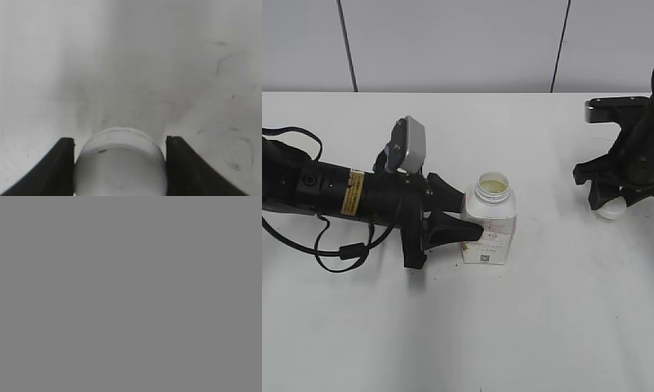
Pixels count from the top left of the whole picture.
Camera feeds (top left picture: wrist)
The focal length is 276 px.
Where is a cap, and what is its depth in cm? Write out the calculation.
Location: (120, 184)
Edges: (74, 175), (166, 175)
Span in the image = 166 − 74 = 92 px
True span ≈ 3.6 cm
Distance from the camera = focal length × true span ÷ span in the image = 276 × 3.6 ÷ 92 = 10.8 cm
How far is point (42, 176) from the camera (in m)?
0.09
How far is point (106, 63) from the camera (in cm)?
12.8
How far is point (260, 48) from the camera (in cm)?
12.6
